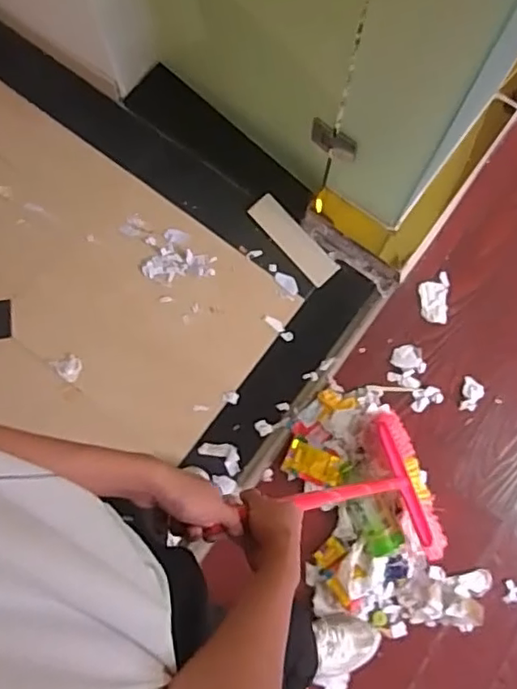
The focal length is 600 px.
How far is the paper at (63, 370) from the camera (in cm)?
138.7
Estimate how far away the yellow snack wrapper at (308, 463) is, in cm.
131.9
